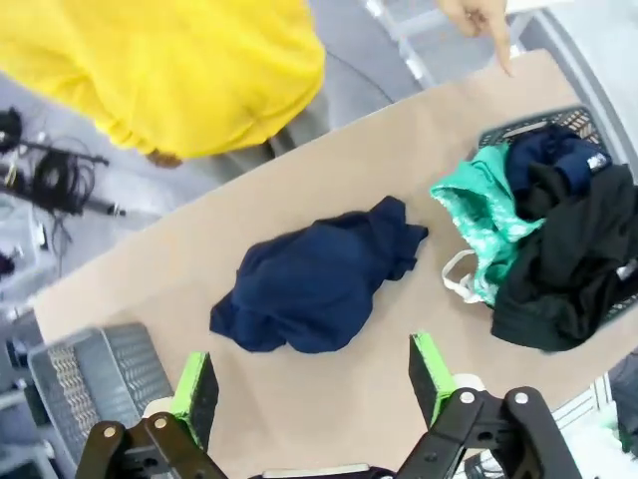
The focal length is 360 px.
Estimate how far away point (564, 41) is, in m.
1.325
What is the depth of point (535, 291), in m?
0.356
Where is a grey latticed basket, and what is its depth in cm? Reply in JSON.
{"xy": [576, 117], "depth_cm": 40.9}
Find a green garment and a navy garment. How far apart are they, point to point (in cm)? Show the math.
Green garment: at (477, 222), depth ~ 39.5 cm
Navy garment: at (306, 283), depth ~ 44.6 cm
Gap across the image ~ 21.5 cm
Depth gap = 44.6 - 39.5 = 5.1 cm
Total distance = sqrt(gap across the image**2 + depth gap**2) = sqrt(21.5**2 + 5.1**2) = 22.1 cm
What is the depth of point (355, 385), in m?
0.530
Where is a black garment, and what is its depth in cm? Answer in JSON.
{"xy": [561, 286], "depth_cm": 35.2}
